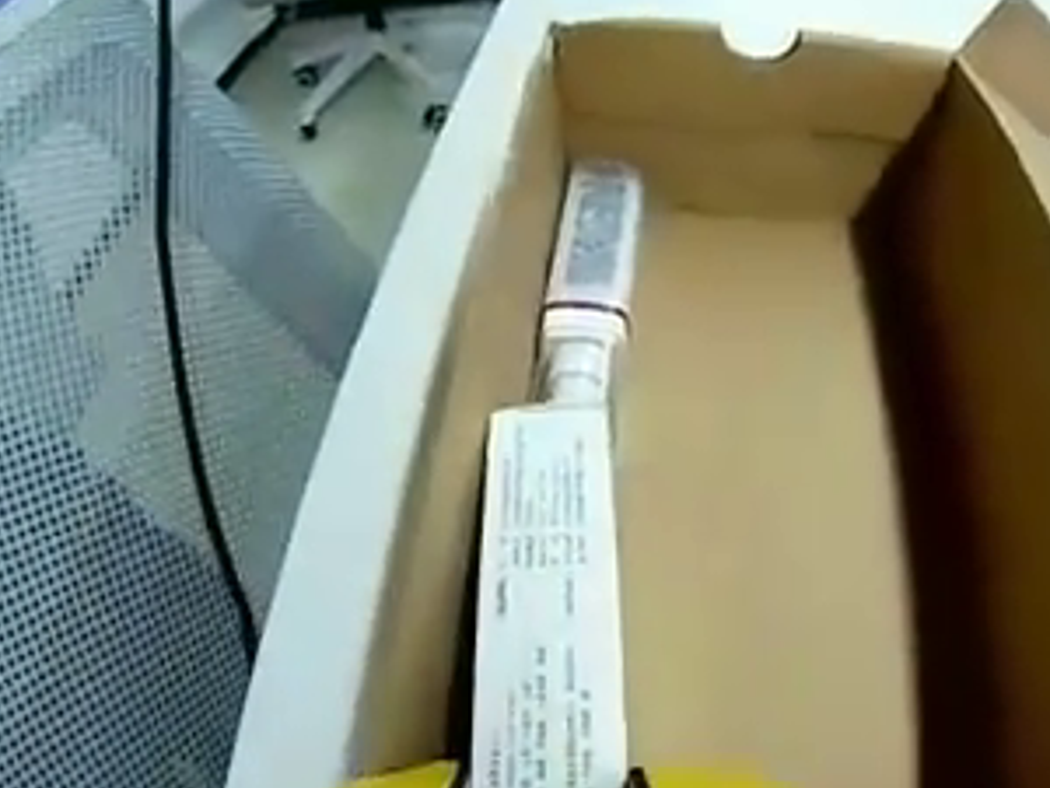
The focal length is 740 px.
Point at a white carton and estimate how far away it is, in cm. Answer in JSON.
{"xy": [551, 754], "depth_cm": 12.3}
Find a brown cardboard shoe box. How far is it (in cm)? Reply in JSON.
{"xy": [985, 537], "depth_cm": 19.3}
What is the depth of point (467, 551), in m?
0.163
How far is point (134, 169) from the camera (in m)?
0.209
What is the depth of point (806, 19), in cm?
40.6
